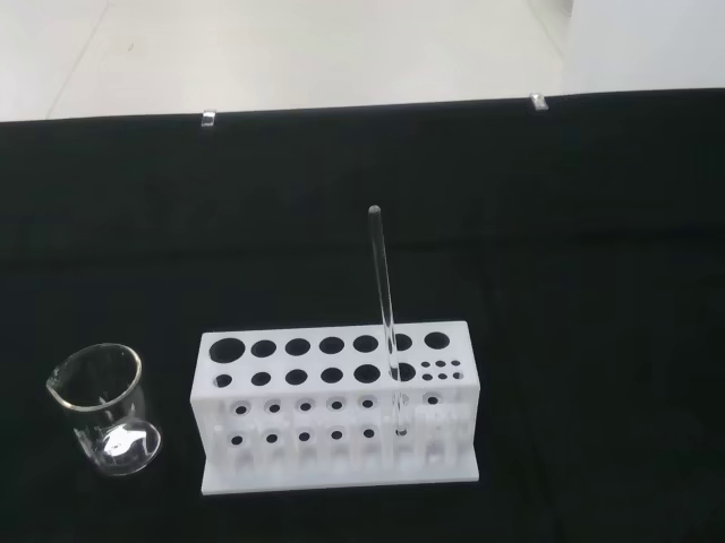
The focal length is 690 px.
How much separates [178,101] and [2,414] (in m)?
2.05

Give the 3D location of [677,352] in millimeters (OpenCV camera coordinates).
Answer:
(302, 78, 677)

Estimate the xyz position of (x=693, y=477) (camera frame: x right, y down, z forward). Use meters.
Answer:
(0.270, 0.170, 0.575)

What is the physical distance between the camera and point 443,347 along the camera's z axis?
59.6cm

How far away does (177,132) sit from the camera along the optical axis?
1.00 metres

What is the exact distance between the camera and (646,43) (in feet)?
4.38

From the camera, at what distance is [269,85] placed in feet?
8.49

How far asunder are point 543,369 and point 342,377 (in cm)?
21.4

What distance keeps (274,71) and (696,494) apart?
7.851ft

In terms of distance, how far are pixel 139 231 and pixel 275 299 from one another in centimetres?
21.1

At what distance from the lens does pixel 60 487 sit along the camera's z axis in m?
0.58

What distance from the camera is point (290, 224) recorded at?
0.84m

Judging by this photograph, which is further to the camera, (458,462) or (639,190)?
(639,190)

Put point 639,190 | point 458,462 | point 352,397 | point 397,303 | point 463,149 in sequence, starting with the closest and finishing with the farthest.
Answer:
point 352,397 → point 458,462 → point 397,303 → point 639,190 → point 463,149

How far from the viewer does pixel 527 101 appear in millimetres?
1053

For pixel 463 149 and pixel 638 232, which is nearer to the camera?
pixel 638 232

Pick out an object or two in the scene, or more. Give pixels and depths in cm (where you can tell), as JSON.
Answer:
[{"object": "thin glass rod", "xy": [385, 306]}, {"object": "white test tube rack", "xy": [337, 410], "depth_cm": 56.1}, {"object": "empty clear glass beaker", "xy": [104, 408]}]

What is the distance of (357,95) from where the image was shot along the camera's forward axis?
252.1 centimetres
